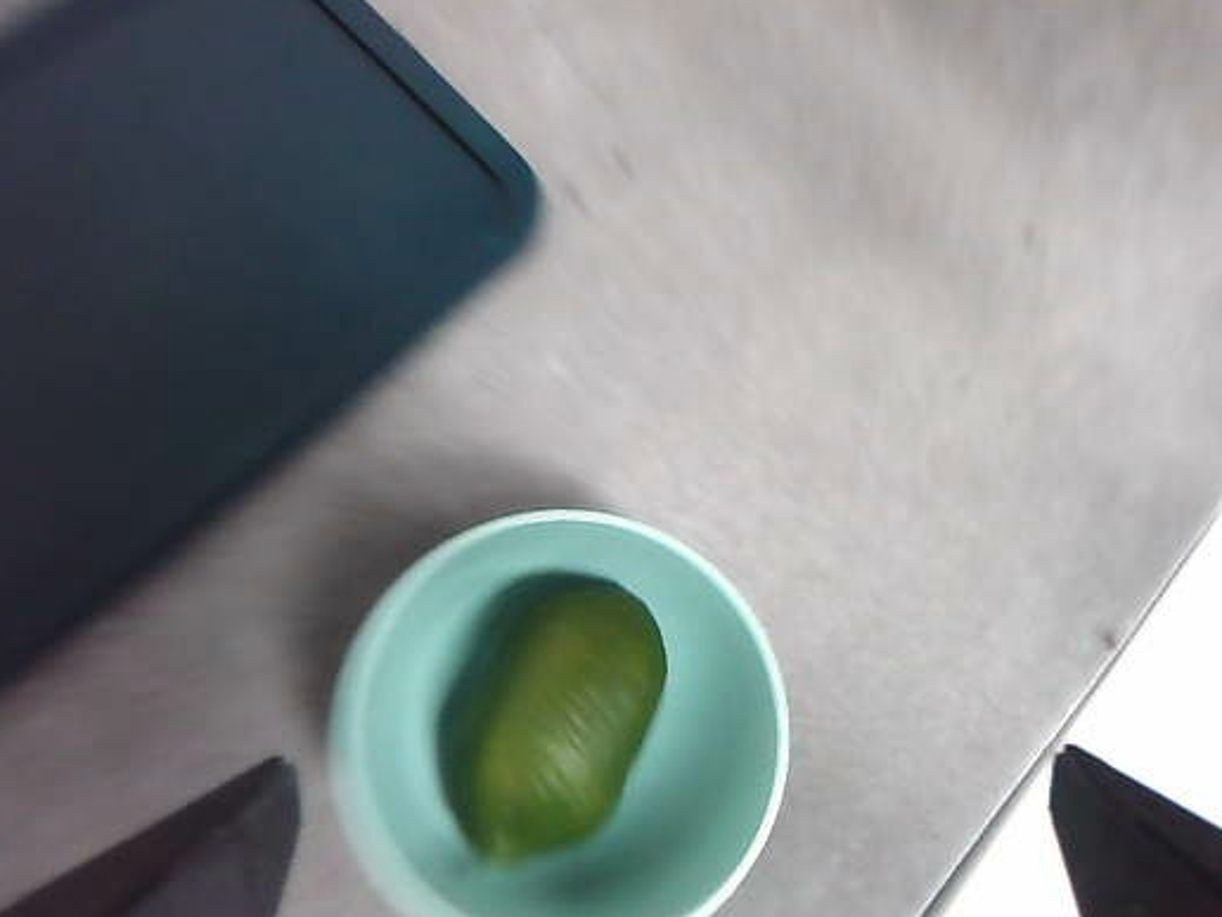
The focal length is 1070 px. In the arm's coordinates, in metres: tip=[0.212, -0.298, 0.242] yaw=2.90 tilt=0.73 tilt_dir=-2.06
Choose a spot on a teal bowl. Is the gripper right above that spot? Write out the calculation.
Teal bowl: at (595, 906)
Going straight down, the gripper lands at: (539, 855)
Error right in the image ≈ 0.016 m
Error up in the image ≈ -0.014 m
Image right, in the arm's axes = (cos(yaw), sin(yaw)) = (cos(2.90), sin(2.90)) = (-0.971, 0.239)
Image up, in the arm's axes = (-sin(yaw), cos(yaw)) = (-0.239, -0.971)
Move = error right × image right + error up × image up = 0.016 × (-0.971, 0.239) + (-0.014) × (-0.239, -0.971) = (-0.012, 0.017) m
Target = tip + move = (0.212, -0.298) + (-0.012, 0.017) = (0.200, -0.281) m
Length of the move = √((-0.012)² + 0.017²) = 0.021 m
Lined up (within 0.02 m)? 0.021 ≥ 0.02, so no
